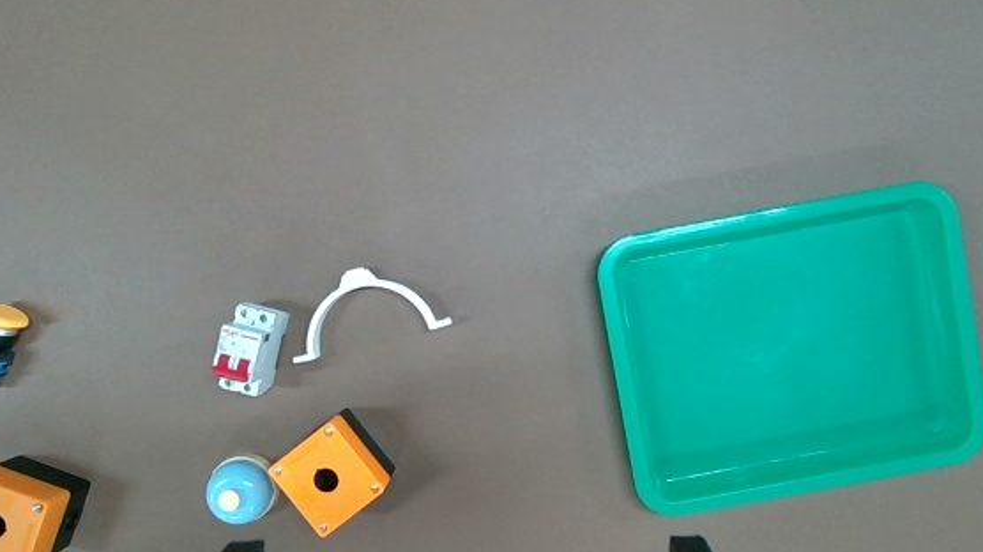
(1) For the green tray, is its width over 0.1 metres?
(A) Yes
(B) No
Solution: (A)
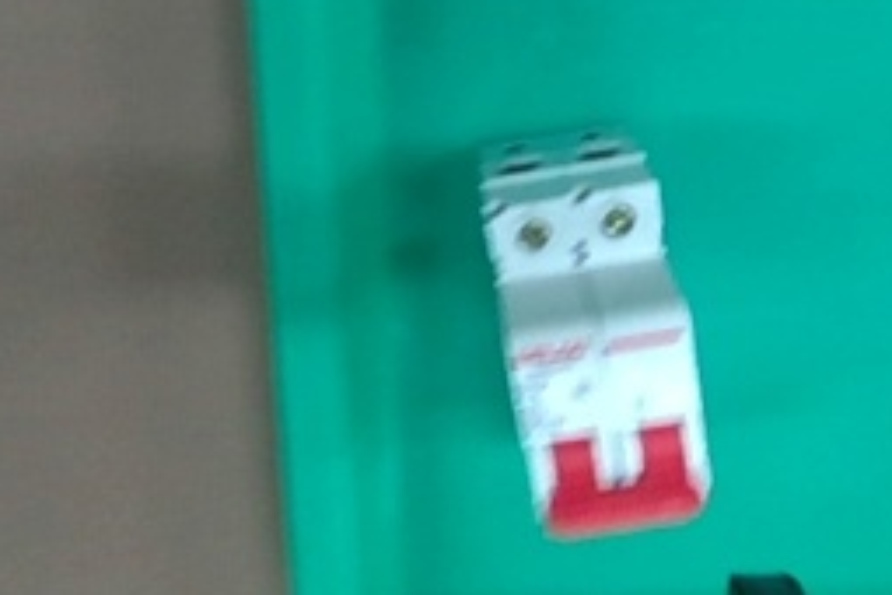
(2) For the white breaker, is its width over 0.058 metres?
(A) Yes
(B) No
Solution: (B)
